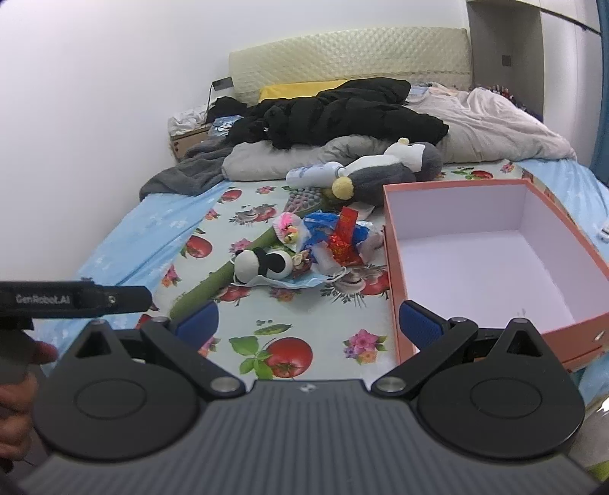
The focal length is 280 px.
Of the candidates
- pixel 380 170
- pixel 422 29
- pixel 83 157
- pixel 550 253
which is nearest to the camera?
pixel 550 253

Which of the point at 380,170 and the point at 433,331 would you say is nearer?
the point at 433,331

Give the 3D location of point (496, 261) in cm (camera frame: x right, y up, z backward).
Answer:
(34.3, -4.9, -43.5)

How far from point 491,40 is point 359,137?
186.5cm

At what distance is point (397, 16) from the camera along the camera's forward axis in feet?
5.097

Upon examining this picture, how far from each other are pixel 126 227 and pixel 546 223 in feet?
3.714

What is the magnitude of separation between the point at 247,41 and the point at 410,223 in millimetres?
2069

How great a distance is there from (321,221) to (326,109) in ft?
1.711

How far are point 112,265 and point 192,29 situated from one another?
212.1cm

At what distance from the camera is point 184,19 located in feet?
5.464

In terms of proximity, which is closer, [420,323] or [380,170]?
[420,323]

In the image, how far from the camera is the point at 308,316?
43.3 cm

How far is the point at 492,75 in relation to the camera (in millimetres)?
1614

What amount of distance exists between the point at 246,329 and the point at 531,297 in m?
0.474

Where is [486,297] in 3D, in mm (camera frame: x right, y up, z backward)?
(282, -99, -380)

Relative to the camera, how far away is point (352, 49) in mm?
1709

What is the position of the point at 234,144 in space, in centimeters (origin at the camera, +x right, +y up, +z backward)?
(-32.8, 39.8, -117.3)

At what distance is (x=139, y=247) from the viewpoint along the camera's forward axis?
0.683 m

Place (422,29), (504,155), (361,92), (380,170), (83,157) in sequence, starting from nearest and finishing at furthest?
(380,170) < (504,155) < (361,92) < (83,157) < (422,29)

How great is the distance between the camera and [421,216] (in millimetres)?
508

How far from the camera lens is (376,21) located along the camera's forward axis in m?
1.606

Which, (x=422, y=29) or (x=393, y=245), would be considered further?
(x=422, y=29)

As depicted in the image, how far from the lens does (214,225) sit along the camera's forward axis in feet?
2.302
